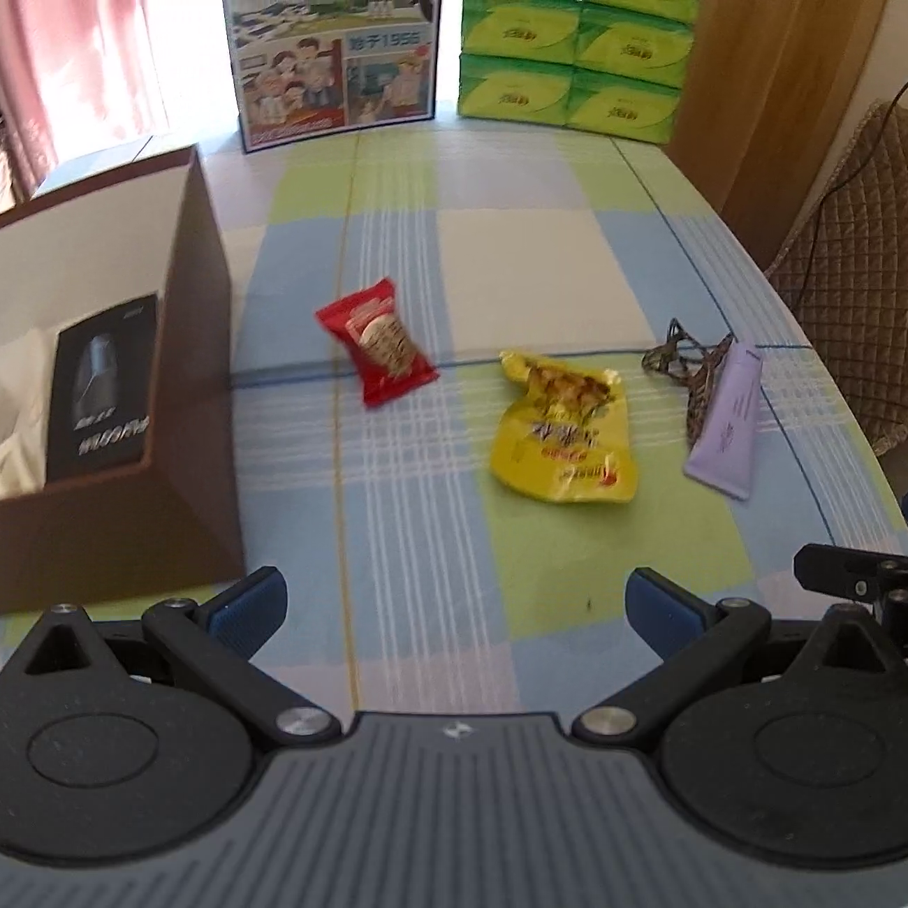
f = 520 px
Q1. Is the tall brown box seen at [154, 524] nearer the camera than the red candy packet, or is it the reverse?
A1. tall brown box

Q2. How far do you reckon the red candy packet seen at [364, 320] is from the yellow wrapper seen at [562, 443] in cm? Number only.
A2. 13.2

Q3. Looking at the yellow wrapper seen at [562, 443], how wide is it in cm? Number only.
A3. 7.4

